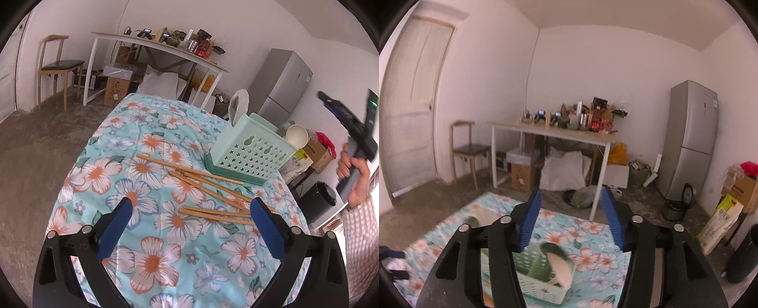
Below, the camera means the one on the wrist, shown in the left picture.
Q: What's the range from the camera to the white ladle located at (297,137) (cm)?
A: 26.1 centimeters
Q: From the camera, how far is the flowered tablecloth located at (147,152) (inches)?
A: 9.3 inches
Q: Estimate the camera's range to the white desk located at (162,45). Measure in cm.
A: 78.9 centimeters
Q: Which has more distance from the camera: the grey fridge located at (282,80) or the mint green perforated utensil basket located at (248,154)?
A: the grey fridge
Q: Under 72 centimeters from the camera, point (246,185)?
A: yes
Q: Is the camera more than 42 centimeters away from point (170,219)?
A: no
